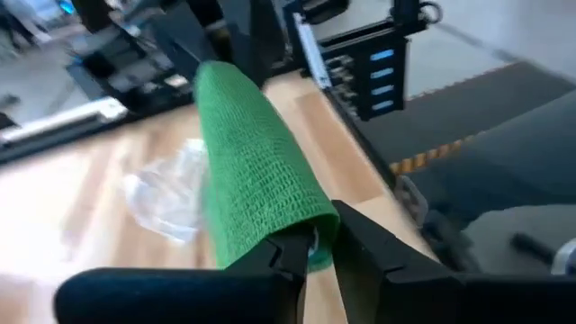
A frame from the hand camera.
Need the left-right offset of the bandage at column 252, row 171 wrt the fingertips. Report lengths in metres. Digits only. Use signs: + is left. +0.023
